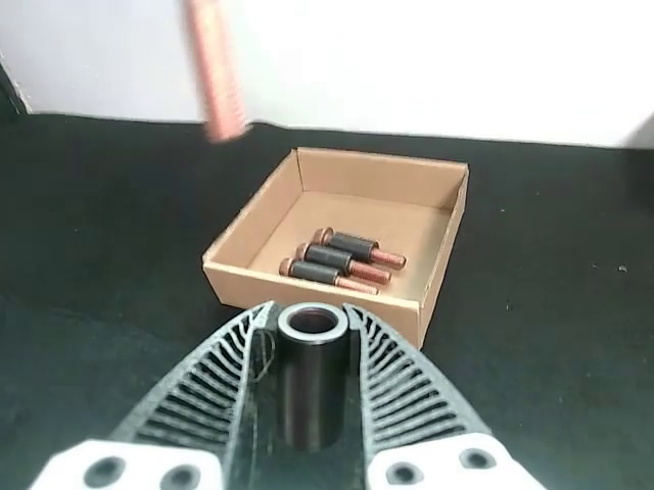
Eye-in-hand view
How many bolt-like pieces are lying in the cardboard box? Three.
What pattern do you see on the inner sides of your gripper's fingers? They have a row of ribs with dark gaps between them.
So how far away from us is the black sleeve located at (x=309, y=379) in this picture? Answer in mm. Return JSON. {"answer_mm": 119}
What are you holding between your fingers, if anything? I'm holding a black hollow cylinder upright between my fingers.
